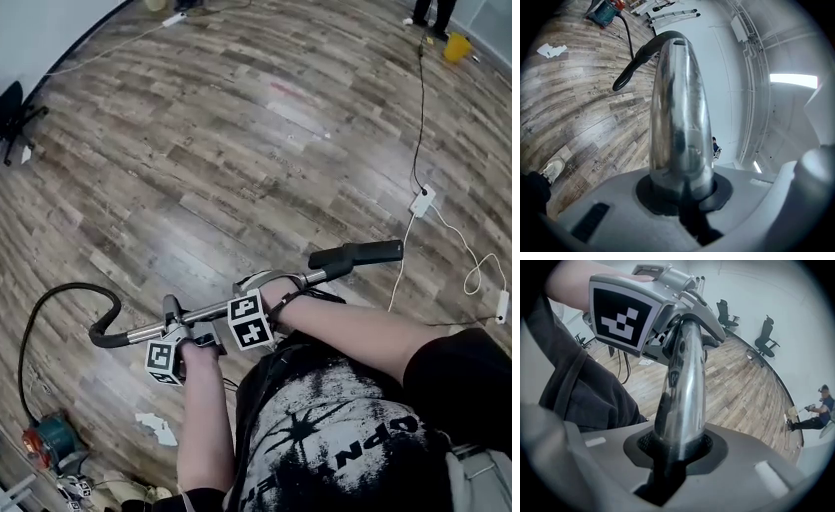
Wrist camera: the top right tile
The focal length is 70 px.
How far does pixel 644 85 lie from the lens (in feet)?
3.920

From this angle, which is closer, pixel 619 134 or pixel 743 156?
pixel 619 134

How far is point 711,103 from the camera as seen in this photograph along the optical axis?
8.895 feet

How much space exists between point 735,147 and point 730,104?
235.5cm

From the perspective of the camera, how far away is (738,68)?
1.911 m

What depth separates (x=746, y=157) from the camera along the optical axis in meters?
3.360

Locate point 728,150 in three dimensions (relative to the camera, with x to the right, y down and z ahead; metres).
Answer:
(2.707, 1.404, 3.611)

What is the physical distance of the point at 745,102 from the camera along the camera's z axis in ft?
7.906

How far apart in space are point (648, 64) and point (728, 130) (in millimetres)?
3799

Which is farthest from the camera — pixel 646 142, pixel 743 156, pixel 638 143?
pixel 743 156

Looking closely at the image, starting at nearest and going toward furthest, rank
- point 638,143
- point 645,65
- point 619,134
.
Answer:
point 619,134 → point 638,143 → point 645,65

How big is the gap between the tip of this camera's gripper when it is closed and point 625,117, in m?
0.946

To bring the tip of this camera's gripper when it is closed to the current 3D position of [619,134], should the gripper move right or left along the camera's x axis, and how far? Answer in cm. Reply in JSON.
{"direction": "left", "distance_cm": 65.4}

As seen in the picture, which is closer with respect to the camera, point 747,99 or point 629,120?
point 629,120

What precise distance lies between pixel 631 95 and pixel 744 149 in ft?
14.851

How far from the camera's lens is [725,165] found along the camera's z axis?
371.7 cm

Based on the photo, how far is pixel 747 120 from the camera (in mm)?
2371

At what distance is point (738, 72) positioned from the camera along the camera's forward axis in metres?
1.967

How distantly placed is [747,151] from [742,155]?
46.4 centimetres

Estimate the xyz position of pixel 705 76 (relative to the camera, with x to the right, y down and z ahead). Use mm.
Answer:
(912, -1750, 2304)

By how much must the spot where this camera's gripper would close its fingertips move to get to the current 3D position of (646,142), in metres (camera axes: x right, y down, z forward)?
(-0.512, 0.202, 0.950)

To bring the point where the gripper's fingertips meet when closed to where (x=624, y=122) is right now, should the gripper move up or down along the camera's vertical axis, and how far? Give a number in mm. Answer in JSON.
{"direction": "up", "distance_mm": 92}

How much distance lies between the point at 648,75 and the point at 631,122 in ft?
3.691

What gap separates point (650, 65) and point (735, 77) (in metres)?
2.826

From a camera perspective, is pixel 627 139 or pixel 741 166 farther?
pixel 741 166

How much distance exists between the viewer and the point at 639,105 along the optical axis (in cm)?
103.0

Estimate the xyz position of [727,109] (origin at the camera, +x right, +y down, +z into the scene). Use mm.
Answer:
(1948, -672, 2678)
